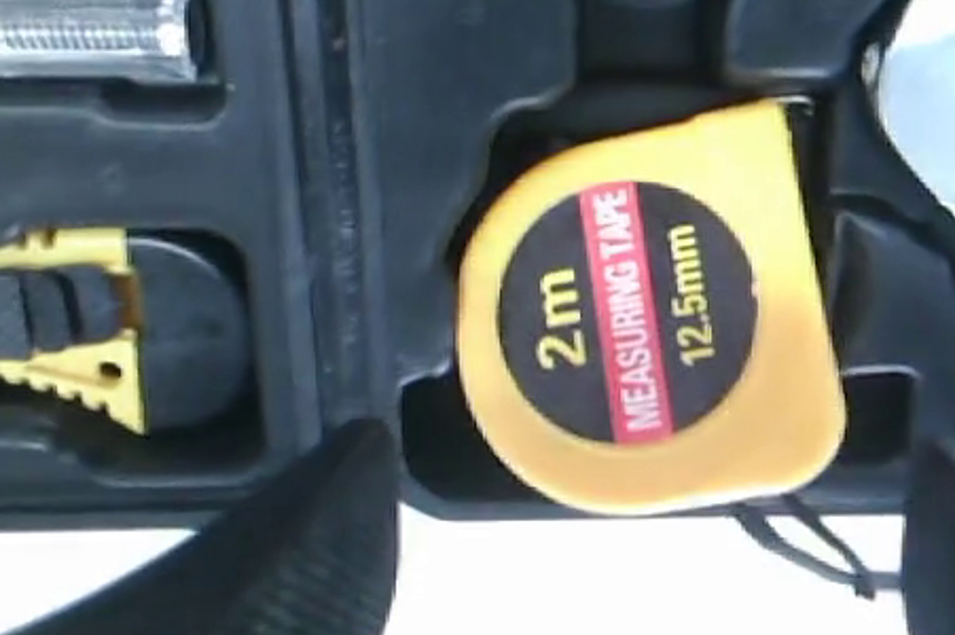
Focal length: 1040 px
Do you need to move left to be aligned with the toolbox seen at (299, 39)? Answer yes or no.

Yes

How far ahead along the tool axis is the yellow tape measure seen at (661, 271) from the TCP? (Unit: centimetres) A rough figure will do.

5

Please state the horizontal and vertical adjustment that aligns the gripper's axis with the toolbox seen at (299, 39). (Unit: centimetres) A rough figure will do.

left: 5, up: 5

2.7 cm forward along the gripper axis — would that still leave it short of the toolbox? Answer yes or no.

Yes

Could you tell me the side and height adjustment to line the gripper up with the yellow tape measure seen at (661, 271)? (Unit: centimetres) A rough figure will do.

right: 0, up: 1

